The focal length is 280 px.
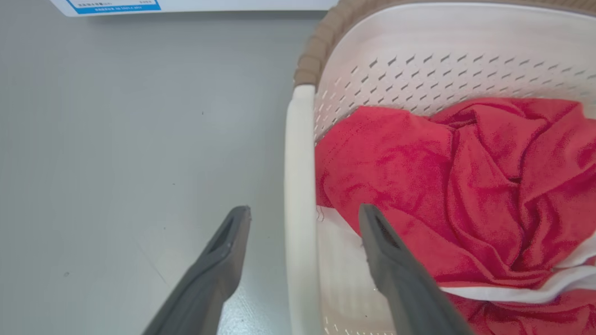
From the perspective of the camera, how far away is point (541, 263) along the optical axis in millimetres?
175

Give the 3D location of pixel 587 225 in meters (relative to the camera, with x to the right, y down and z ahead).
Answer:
(0.183, 0.036, 0.159)

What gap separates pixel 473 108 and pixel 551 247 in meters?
0.110

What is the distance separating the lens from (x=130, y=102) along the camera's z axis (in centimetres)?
28.1

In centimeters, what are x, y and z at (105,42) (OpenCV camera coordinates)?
(-19.2, -12.4, 29.1)

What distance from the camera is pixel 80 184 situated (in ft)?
0.864

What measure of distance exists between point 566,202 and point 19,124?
46.0 cm

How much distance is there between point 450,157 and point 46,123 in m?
0.365

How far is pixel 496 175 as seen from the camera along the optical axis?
18.7 centimetres

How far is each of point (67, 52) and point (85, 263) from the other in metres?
0.209

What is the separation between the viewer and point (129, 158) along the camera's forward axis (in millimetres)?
271

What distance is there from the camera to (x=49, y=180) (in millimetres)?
261

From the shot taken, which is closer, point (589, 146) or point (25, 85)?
point (589, 146)

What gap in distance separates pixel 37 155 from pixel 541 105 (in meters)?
0.432

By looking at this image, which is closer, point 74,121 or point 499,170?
point 499,170

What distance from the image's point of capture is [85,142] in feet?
0.889

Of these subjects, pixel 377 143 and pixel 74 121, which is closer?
pixel 377 143

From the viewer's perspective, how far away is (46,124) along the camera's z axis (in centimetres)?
27.3

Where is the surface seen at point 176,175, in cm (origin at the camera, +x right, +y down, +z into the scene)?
(-11.4, 0.8, 26.7)

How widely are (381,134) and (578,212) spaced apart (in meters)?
0.135

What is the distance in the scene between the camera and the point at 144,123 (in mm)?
278
